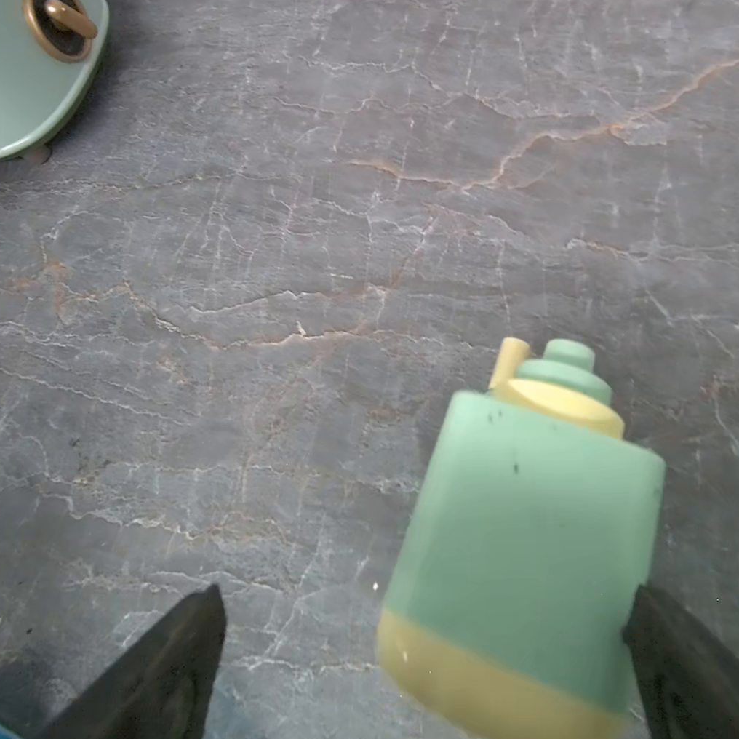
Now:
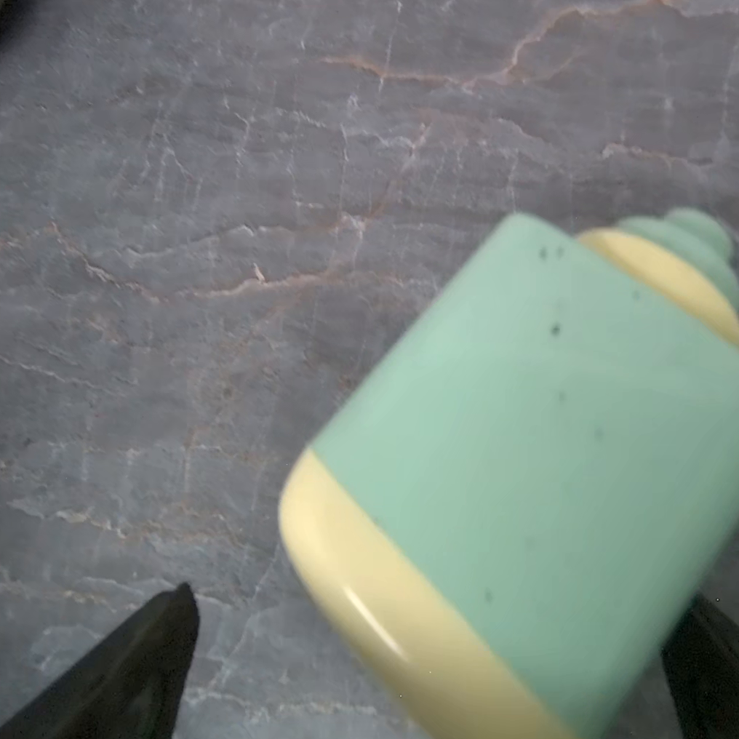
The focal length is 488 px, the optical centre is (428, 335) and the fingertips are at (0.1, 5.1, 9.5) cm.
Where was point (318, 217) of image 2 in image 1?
[348, 286]
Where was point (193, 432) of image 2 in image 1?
[248, 454]
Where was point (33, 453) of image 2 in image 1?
[111, 471]
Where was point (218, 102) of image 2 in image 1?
[265, 190]
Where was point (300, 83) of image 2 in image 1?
[332, 179]
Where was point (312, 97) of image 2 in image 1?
[343, 190]
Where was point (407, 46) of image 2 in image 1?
[418, 155]
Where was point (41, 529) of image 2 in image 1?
[120, 533]
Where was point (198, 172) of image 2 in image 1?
[250, 246]
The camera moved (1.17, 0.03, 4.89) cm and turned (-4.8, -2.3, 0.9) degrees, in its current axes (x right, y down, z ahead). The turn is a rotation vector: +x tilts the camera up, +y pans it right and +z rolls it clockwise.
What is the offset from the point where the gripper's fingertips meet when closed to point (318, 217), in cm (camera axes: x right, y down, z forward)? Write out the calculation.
Match in image 1: (348, 286)
Lens distortion: small
With the camera's turn undone = (348, 286) rotated by (4.8, 2.3, -0.9) degrees = (366, 246)
Parallax in x = 366 - 318 = 48 px
Pixels from centre = 366 - 428 = -62 px
Depth = (focal length * move right - pixels from centre * move ahead) / parallax = (488 * 1.17 - (-62) * 4.89) / 48 = (570.96 - (-303.18)) / 48 = 874.14 / 48 = 18.2 cm
Right of the camera ~ -4.1 cm
Down from the camera ~ -4.1 cm
Offset = (right, down, depth) - fingertips = (-4.1, -4.1, 18.2) - (0.1, 5.1, 9.5) = (-4.2, -9.2, 8.7) cm
Would closing now pinch that exact spot? no
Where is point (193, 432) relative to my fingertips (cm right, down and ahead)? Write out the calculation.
Match in image 1: (248, 454)
Lens distortion: small
With the camera's turn undone = (248, 454) rotated by (4.8, 2.3, -0.9) degrees = (274, 413)
Parallax in x = 274 - 193 = 81 px
Pixels from centre = 274 - 428 = -154 px
Depth = (focal length * move right - pixels from centre * move ahead) / parallax = (488 * 1.17 - (-154) * 4.89) / 81 = (570.96 - (-753.06)) / 81 = 1324.02 / 81 = 16.3 cm
Right of the camera ~ -7.9 cm
Down from the camera ~ 3.0 cm
Offset = (right, down, depth) - fingertips = (-7.9, 3.0, 16.3) - (0.1, 5.1, 9.5) = (-8.0, -2.1, 6.8) cm
Would closing now pinch that exact spot? no
